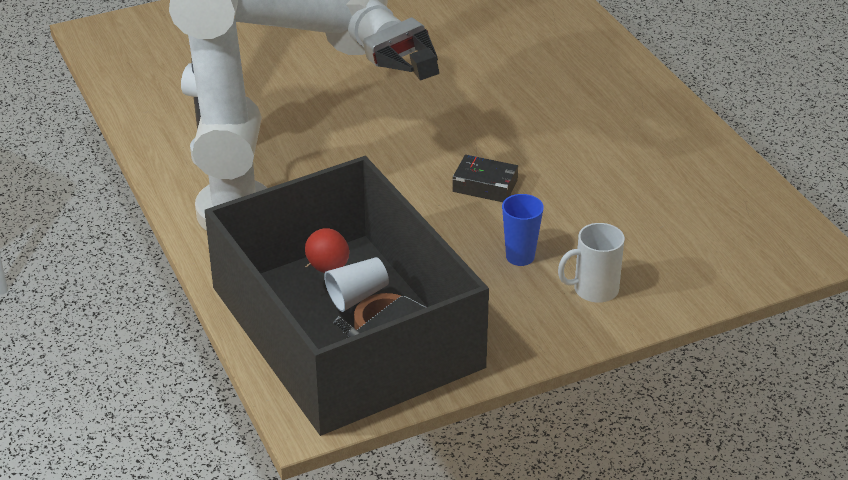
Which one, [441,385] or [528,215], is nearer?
[441,385]

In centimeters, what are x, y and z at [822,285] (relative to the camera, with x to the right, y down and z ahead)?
(68.1, 7.8, 266.7)

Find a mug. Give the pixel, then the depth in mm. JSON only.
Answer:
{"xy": [596, 262], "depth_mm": 2579}

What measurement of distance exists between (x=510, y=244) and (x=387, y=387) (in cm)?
40.4

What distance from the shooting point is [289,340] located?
7.788 feet

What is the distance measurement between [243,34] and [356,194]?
2.430 ft

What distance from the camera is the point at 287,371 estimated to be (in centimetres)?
243.6

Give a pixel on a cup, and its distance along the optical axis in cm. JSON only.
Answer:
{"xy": [521, 227], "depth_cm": 264.1}

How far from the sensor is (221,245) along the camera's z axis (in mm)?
2533

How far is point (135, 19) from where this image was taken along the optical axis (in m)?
3.338

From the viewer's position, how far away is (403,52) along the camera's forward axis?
2670mm

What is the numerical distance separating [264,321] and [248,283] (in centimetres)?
6.6

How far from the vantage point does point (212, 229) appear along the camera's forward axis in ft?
8.364

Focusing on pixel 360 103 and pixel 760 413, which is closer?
pixel 360 103

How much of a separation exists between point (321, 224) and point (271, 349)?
30.5 centimetres

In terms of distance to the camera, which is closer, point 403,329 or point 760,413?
point 403,329

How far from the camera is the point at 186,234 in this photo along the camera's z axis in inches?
109.19

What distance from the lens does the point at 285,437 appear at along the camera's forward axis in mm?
2391

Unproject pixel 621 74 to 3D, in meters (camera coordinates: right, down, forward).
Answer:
(0.402, -0.337, 3.173)
